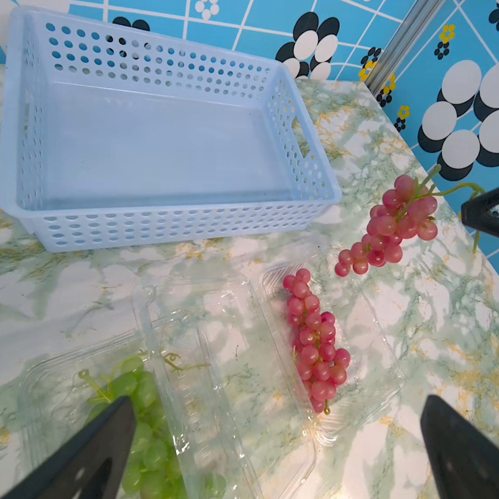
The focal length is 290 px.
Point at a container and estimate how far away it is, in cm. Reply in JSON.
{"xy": [373, 383], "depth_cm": 37.3}
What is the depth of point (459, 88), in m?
0.636
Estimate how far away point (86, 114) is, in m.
0.383
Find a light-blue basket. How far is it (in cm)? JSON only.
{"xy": [160, 142], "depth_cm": 41.0}
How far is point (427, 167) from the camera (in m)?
0.726
